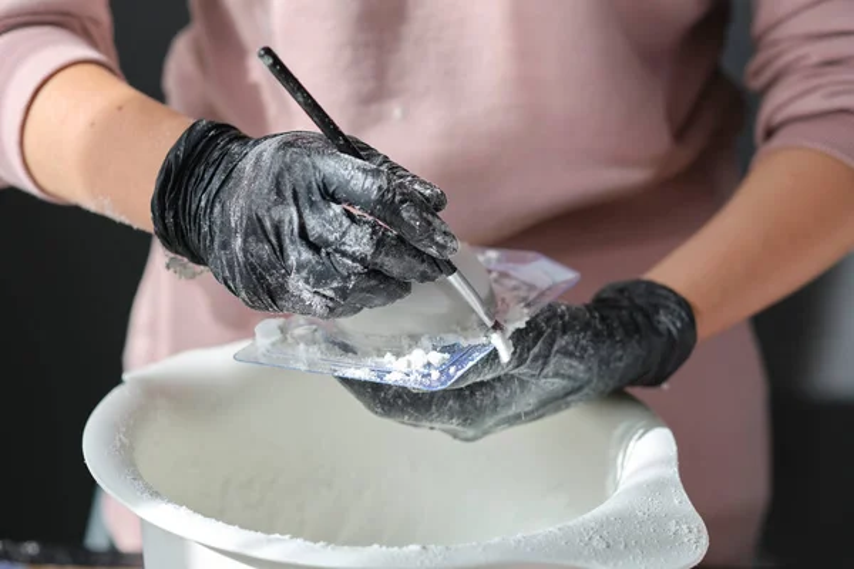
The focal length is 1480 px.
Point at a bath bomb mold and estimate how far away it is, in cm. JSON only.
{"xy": [417, 326], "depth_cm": 72.7}
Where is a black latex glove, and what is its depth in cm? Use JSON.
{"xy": [552, 363], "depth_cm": 75.9}
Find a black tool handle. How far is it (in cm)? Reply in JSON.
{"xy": [320, 117], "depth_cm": 65.6}
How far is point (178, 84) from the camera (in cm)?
101.1
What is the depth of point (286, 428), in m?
0.820
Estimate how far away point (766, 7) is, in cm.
92.7
